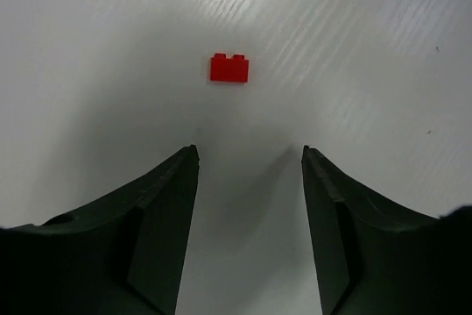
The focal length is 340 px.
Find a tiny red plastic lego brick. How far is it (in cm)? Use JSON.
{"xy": [227, 69], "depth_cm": 14.2}
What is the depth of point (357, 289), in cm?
6.7
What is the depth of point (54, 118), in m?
0.14
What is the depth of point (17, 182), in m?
0.14
